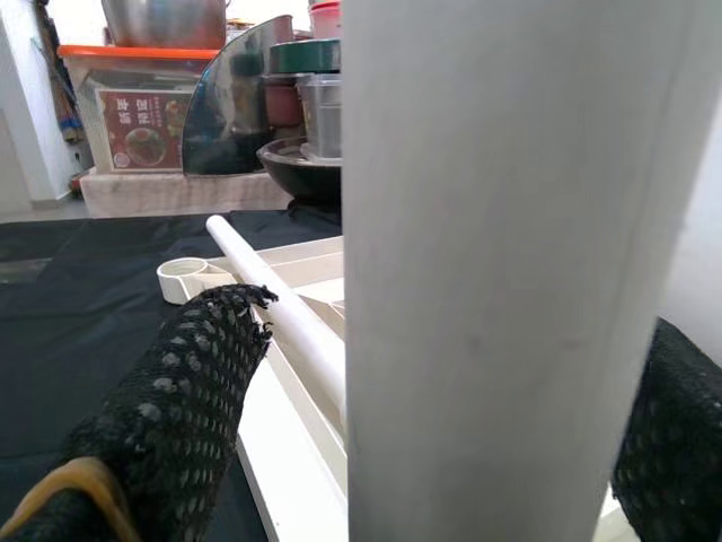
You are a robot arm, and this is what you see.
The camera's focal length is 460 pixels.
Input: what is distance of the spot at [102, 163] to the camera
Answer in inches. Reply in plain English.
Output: The z-distance from the camera to the spot at [102, 163] is 44 inches.
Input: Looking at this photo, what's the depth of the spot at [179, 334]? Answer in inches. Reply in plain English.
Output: Relative to the camera, the spot at [179, 334] sits at a depth of 3 inches.
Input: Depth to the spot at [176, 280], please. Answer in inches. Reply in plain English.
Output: From where the picture was taken, the spot at [176, 280] is about 20 inches away.
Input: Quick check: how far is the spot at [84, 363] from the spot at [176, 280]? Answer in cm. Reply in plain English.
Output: From the spot at [84, 363] to the spot at [176, 280] it is 12 centimetres.
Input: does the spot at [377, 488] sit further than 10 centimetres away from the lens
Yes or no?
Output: No
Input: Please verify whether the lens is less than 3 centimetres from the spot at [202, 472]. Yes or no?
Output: No
